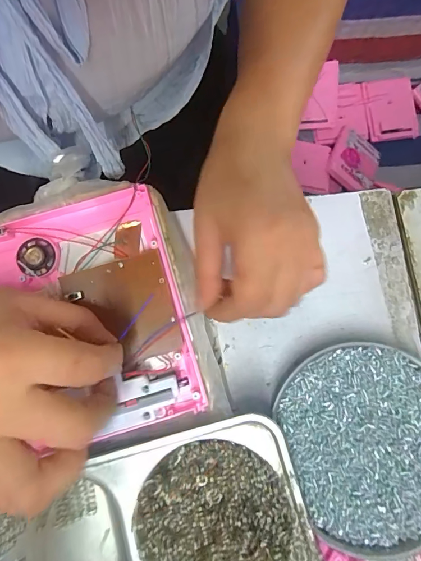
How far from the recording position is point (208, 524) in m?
0.262

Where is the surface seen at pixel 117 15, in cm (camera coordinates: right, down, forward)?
(-5.5, -15.5, 20.6)

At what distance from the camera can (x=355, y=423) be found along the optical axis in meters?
0.299

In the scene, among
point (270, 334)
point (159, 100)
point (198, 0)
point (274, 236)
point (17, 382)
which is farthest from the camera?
point (159, 100)

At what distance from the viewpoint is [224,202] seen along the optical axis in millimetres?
227

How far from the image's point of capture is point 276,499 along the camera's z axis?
0.264 metres

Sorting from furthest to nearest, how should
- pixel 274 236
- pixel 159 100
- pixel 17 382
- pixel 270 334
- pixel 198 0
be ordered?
pixel 159 100, pixel 270 334, pixel 198 0, pixel 274 236, pixel 17 382

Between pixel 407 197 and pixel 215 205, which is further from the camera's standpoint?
pixel 407 197

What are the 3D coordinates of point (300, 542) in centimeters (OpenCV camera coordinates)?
(5.2, 15.7, 26.0)

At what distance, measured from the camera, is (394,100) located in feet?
3.356

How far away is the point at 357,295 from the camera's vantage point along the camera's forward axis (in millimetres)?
327

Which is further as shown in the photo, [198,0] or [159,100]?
[159,100]

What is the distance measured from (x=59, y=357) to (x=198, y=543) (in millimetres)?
158

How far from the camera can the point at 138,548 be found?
0.858ft

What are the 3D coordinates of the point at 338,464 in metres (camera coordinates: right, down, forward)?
(0.087, 0.126, 0.294)

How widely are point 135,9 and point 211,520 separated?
0.316 metres

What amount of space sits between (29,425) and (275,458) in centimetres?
15.9

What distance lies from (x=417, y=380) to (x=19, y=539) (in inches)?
12.21

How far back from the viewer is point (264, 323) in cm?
32.2

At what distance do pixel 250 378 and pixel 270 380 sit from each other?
1.6cm

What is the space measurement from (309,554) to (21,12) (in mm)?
347

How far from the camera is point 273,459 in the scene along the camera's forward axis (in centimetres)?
26.8

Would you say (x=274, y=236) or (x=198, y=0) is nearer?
(x=274, y=236)
